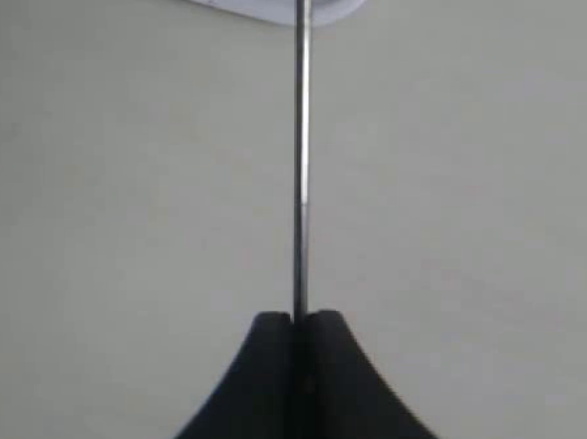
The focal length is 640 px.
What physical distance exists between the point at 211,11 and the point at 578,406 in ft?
0.691

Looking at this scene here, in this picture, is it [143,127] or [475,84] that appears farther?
[143,127]

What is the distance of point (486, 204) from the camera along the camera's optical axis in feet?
0.816

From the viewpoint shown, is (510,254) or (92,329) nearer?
(510,254)

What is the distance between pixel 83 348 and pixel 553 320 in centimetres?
19.2

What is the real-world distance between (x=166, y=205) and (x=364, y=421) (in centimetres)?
20.0

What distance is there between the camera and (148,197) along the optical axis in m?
0.270

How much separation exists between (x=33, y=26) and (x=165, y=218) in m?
0.100

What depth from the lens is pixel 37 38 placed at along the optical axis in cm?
27.3

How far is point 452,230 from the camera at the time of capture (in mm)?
251

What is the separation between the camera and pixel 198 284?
0.270m

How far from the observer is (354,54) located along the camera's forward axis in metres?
0.252

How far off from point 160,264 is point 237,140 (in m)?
0.062

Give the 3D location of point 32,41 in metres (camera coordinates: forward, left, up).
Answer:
(0.273, 0.112, 0.076)

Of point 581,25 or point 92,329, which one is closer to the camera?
point 581,25

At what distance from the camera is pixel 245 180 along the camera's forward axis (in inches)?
10.36

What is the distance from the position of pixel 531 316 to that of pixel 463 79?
9.4 cm

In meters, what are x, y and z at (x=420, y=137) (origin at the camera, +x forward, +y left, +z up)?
(0.250, -0.050, 0.032)

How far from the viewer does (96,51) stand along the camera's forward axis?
10.60 inches

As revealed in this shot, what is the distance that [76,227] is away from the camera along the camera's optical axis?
0.907 ft

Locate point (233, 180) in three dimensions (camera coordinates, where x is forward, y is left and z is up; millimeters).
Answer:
(264, 25, 16)
